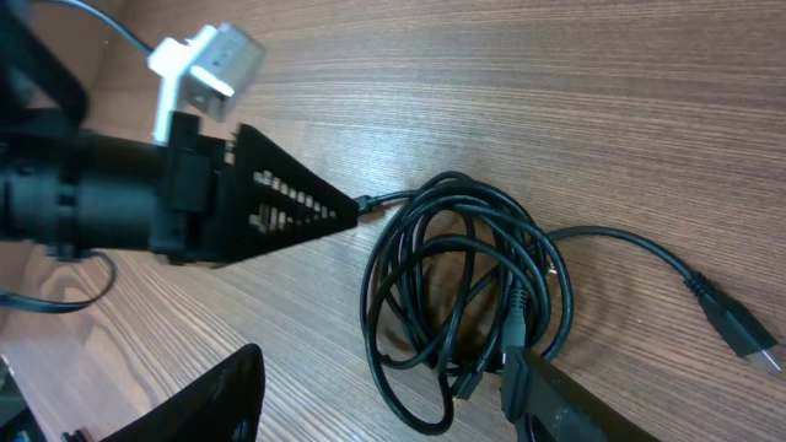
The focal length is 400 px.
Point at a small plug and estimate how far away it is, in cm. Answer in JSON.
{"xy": [732, 319], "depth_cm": 18.9}
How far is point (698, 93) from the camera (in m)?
0.231
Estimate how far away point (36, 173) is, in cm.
16.4
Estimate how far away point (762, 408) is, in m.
0.190
